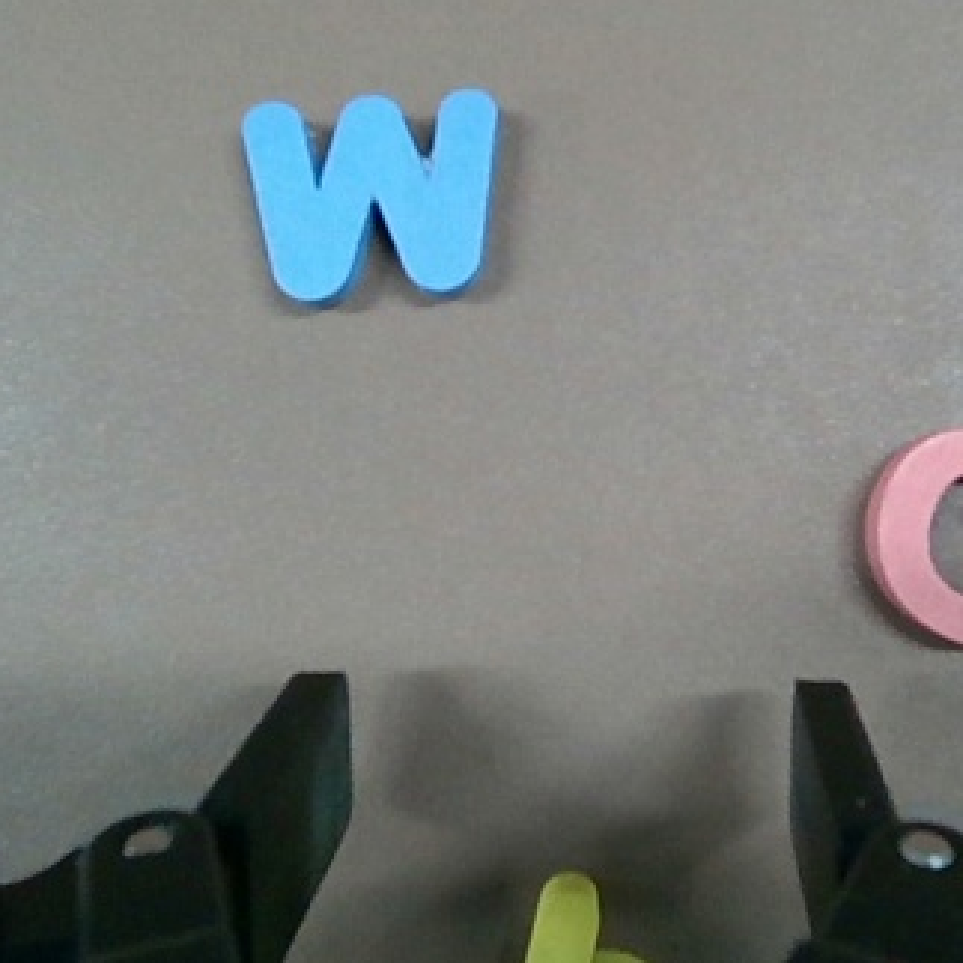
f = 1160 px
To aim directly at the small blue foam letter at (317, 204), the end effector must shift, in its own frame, up.
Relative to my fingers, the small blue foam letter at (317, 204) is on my left.
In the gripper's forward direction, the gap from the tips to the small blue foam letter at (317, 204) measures 1.7 cm.
